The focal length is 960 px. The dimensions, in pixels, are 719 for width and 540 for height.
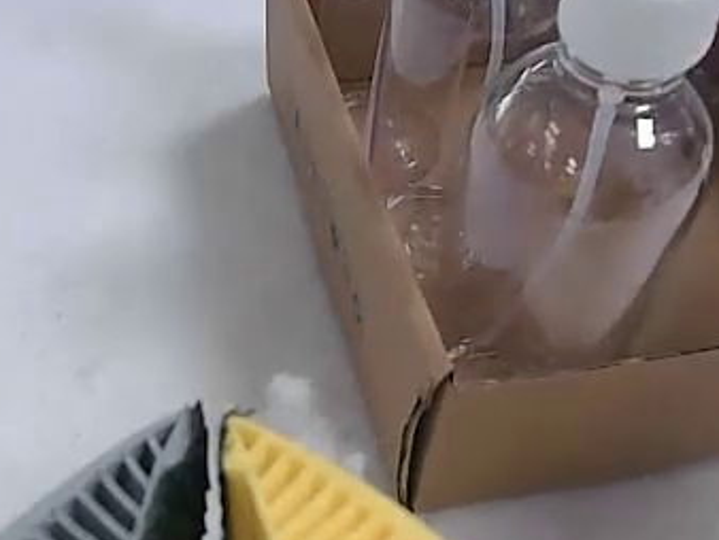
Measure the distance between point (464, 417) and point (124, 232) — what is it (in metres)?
0.128

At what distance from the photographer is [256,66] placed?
0.340 meters

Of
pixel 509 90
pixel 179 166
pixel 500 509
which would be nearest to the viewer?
pixel 509 90

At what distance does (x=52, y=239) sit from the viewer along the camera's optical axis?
0.274 metres

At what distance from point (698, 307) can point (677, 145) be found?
114 mm

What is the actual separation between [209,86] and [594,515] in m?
0.190

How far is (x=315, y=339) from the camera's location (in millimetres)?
258

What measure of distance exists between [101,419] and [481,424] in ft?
0.312

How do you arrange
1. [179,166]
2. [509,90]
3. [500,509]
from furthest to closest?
[179,166] > [500,509] > [509,90]

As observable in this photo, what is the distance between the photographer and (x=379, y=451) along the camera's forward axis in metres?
0.233

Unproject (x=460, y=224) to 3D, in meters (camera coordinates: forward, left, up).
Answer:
(0.201, -0.021, 0.009)

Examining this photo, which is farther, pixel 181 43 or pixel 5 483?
pixel 181 43

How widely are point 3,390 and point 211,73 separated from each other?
0.477 ft

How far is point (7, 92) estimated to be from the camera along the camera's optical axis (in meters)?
0.319

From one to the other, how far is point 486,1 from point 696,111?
0.052m

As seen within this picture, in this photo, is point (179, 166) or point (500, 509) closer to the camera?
point (500, 509)

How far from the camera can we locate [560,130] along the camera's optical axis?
0.551 feet

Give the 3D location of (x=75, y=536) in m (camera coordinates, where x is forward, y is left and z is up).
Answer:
(0.101, 0.030, -0.029)

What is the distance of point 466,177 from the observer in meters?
0.189

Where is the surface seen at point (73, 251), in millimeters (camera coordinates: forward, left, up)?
(272, 83, 5)

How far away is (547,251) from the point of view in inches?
7.27

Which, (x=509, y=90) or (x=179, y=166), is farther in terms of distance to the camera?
(x=179, y=166)

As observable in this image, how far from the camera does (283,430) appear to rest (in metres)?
0.237
